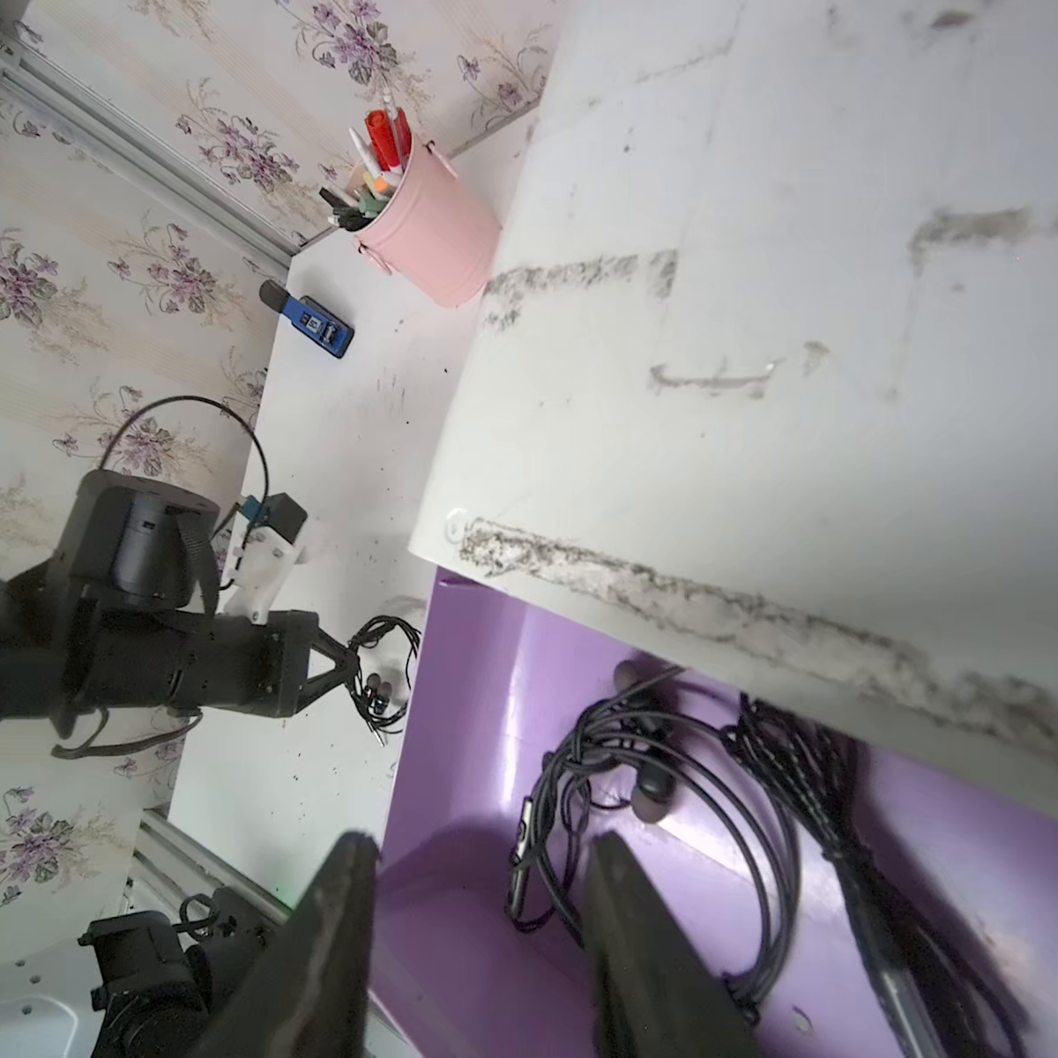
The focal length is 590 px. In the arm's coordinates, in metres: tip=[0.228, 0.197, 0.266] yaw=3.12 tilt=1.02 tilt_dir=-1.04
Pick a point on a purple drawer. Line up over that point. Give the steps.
Purple drawer: at (531, 661)
Going straight down, the gripper lands at: (720, 818)
Offset right in the picture ≈ -0.059 m
Offset up in the picture ≈ 0.047 m
Picture right, in the arm's axes = (cos(yaw), sin(yaw)) = (cos(3.12), sin(3.12)) = (-1.000, 0.022)
Picture up, in the arm's axes = (-sin(yaw), cos(yaw)) = (-0.022, -1.000)
Move = offset right × picture right + offset up × picture up = -0.059 × (-1.000, 0.022) + 0.047 × (-0.022, -1.000) = (0.058, -0.048) m
Goal = tip + move = (0.228, 0.197) + (0.058, -0.048) = (0.286, 0.149) m
Distance to move = √(0.058² + (-0.048)²) = 0.075 m
Lined up already (within 0.02 m)? 0.075 ≥ 0.02, so no
